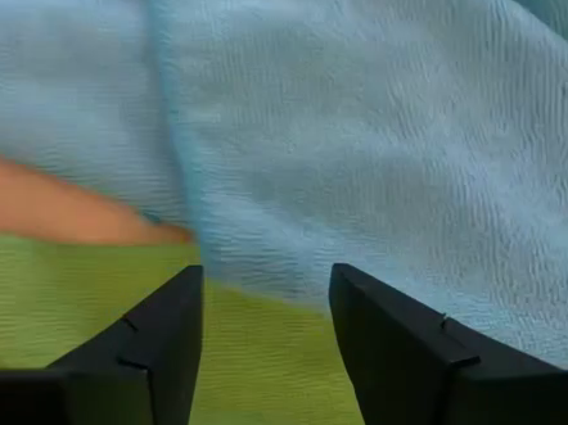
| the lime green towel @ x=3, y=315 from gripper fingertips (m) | 0.082 |
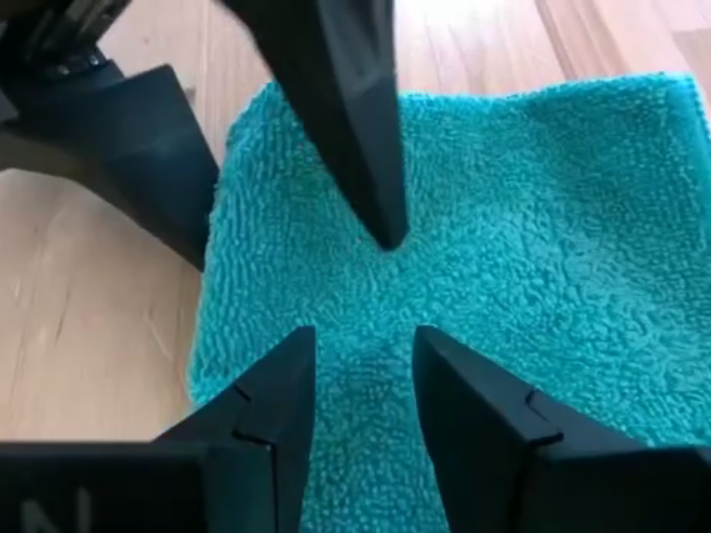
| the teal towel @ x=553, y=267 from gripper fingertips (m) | 0.066 |
